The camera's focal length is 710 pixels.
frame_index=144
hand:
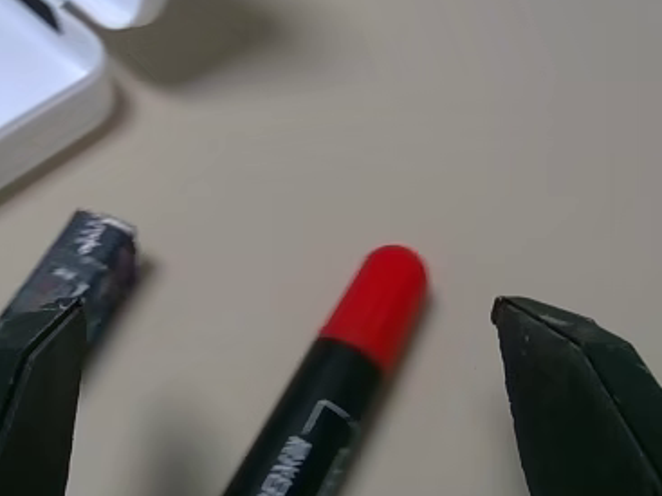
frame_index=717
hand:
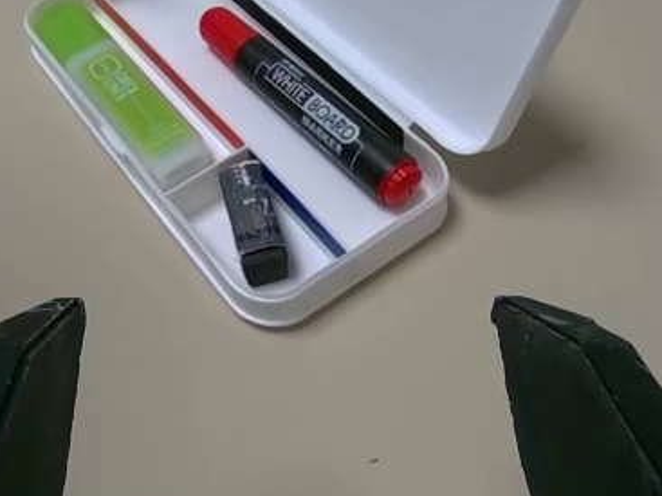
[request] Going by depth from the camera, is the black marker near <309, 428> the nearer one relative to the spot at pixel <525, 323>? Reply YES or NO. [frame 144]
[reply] NO
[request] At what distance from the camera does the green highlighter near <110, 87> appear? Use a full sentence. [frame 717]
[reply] The depth at the green highlighter near <110, 87> is 28.1 centimeters.
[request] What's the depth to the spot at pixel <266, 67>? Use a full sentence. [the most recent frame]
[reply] Seen from the camera, the spot at pixel <266, 67> lies at a depth of 27.8 centimeters.
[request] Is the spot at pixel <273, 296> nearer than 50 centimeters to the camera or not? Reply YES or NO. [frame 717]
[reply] YES
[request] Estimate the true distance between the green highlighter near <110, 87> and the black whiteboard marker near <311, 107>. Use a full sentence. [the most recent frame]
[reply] Measured point to point, the green highlighter near <110, 87> and the black whiteboard marker near <311, 107> are 8.3 centimeters apart.
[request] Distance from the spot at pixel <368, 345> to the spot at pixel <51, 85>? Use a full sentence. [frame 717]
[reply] Measured point to point, the spot at pixel <51, 85> and the spot at pixel <368, 345> are 18.3 centimeters apart.
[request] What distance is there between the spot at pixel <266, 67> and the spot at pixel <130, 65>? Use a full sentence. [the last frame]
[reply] Taking depth into account, the spot at pixel <266, 67> and the spot at pixel <130, 65> are 5.8 centimeters apart.
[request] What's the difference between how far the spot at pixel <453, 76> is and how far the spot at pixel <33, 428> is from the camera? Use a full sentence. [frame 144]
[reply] Relative to the spot at pixel <33, 428>, the spot at pixel <453, 76> is further back by 13.3 centimeters.
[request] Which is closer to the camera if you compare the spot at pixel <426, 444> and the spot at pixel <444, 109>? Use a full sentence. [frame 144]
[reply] Comparing the spot at pixel <426, 444> and the spot at pixel <444, 109>, the smaller distance from the camera belongs to the spot at pixel <426, 444>.
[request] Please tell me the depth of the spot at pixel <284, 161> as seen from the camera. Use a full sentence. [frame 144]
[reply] The spot at pixel <284, 161> is at a depth of 19.5 centimeters.
